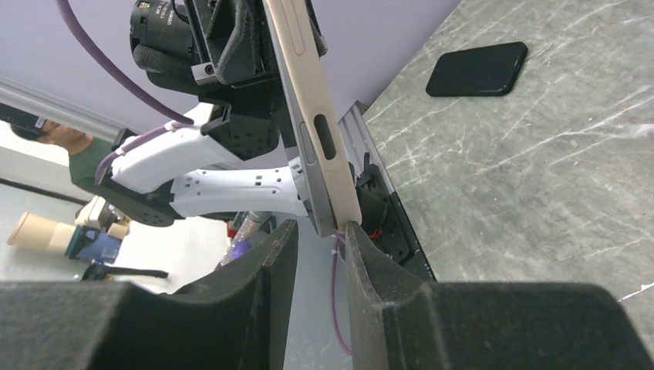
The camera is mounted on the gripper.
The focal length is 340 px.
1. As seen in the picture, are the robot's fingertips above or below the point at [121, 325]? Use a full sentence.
In the picture, the robot's fingertips are above the point at [121, 325].
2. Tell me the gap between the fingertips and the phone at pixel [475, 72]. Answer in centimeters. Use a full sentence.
Right now, the phone at pixel [475, 72] is 43.5cm from the gripper tips.
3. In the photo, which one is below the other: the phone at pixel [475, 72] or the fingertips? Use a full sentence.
The fingertips appear below the phone at pixel [475, 72] in the photo.
